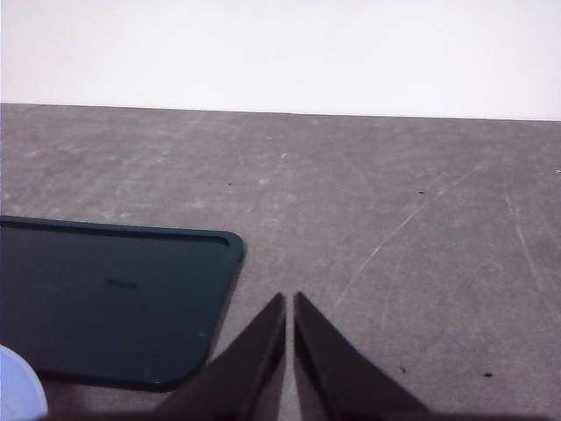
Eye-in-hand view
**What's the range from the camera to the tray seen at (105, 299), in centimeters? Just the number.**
30.2

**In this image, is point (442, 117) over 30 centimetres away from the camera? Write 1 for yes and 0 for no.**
1

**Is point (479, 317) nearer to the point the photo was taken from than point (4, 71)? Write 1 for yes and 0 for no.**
1

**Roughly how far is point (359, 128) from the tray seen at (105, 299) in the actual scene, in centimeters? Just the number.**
49.0

